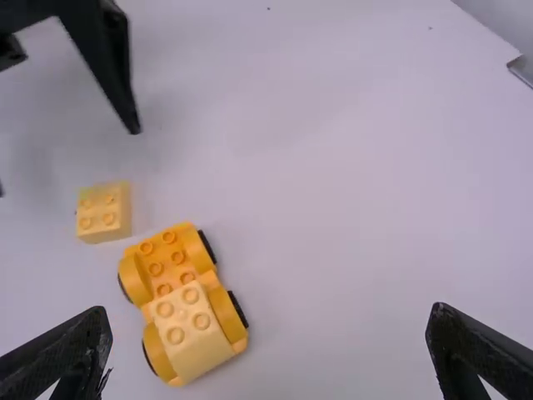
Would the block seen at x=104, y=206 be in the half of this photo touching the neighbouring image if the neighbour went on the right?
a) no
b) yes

a

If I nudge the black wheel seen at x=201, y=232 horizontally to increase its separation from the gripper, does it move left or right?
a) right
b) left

b

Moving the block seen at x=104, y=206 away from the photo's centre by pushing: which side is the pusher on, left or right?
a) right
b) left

a

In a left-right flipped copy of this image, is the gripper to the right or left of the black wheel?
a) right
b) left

b

